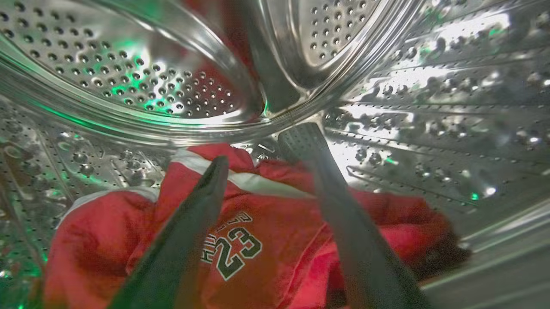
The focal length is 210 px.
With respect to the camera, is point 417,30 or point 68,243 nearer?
point 68,243

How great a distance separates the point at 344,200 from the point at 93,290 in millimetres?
163

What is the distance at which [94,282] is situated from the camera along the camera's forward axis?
0.131 m

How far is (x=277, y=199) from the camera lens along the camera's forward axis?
0.185 metres

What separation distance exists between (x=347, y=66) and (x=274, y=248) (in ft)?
0.925

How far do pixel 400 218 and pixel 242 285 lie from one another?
4.69 inches

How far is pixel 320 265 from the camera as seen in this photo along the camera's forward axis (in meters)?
0.136

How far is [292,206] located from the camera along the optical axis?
6.81 inches

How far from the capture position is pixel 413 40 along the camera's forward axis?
0.261m

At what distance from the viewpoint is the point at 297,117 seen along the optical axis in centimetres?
35.8

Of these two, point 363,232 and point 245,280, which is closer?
point 363,232

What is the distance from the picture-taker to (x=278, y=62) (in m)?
0.304

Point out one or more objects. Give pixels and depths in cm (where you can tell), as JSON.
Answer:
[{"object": "clothes", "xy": [267, 240], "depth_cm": 15.6}, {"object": "drum", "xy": [129, 85]}]

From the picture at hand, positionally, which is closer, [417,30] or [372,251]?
[372,251]

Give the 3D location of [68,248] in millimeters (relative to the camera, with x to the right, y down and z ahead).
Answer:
(-147, 72, 145)

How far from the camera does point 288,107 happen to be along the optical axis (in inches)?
14.11

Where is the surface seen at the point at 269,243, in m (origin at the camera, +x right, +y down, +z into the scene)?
(-0.003, 0.069, 0.153)

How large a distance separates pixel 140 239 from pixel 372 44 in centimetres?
35.8
